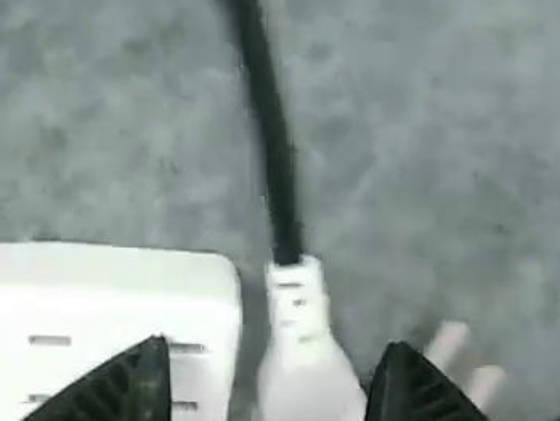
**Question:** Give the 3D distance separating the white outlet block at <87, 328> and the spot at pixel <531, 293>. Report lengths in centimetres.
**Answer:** Around 9.5 centimetres, point to point.

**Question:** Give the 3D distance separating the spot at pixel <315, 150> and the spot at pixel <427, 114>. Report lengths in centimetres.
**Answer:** Around 2.2 centimetres, point to point.

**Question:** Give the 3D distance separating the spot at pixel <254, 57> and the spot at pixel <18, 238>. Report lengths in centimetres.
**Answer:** Around 5.5 centimetres, point to point.

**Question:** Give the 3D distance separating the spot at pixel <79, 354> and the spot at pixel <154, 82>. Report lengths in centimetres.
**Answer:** Around 5.1 centimetres, point to point.

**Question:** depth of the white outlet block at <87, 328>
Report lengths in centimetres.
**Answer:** Depth: 12.9 centimetres.

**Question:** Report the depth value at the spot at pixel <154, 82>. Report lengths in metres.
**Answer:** I'd say 0.128 metres.

